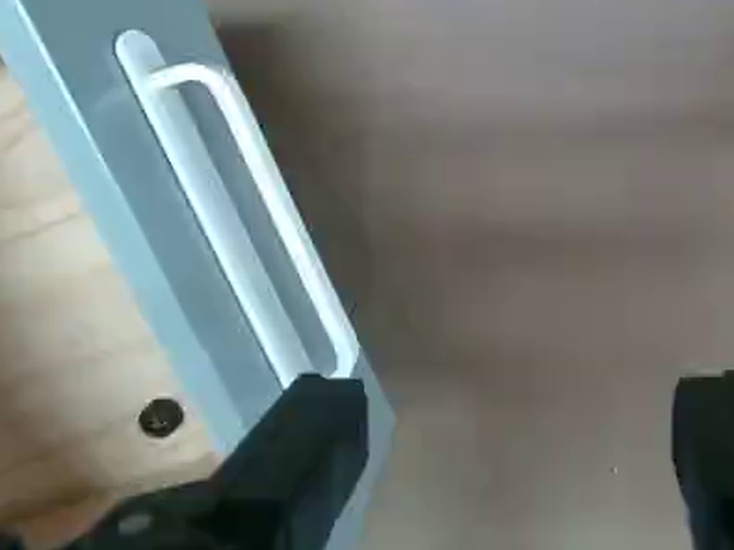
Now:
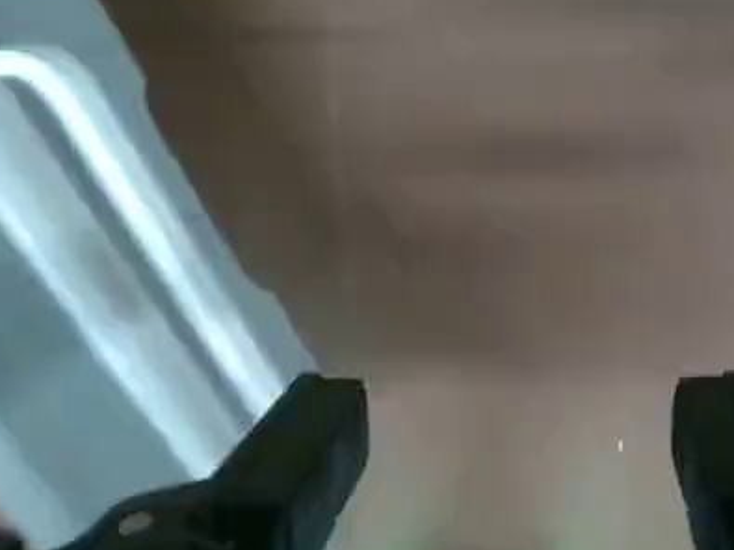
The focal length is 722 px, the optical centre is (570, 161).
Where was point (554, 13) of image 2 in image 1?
[553, 81]
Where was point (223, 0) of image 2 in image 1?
[291, 73]
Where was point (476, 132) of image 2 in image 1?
[490, 179]
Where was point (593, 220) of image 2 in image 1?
[587, 254]
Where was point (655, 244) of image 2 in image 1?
[640, 275]
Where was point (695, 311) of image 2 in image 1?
[678, 336]
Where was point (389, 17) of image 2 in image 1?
[421, 85]
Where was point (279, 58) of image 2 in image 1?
[332, 118]
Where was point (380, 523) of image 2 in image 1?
out of view
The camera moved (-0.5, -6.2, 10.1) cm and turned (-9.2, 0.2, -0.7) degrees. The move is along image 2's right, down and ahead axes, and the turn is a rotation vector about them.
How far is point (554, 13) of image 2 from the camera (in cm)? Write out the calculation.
Same point in image 1: (553, 81)
Lens distortion: small
Corrected for the turn = (553, 81) rotated by (9.2, -0.2, 0.7) degrees = (552, -40)
Parallax in y = -40 - 13 = -53 px
Pixels from centre = -40 - 161 = -201 px
Depth = (focal length × move down - pixels from centre × move ahead) / parallax = (722 × (-6.2) - (-201) × 10.1) / (-53) = (-4476.4 - (-2030.1)) / (-53) = -2446.3 / (-53) = 46.2 cm
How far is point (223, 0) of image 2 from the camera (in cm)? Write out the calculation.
Same point in image 1: (291, 73)
Lens distortion: small
Corrected for the turn = (291, 73) rotated by (9.2, -0.2, 0.7) degrees = (280, -52)
Parallax in x = 280 - 223 = 57 px
Pixels from centre = 280 - 570 = -290 px
Depth = (focal length × move right - pixels from centre × move ahead) / parallax = (722 × (-0.5) - (-290) × 10.1) / 57 = (-361 - (-2929)) / 57 = 2568 / 57 = 45.1 cm
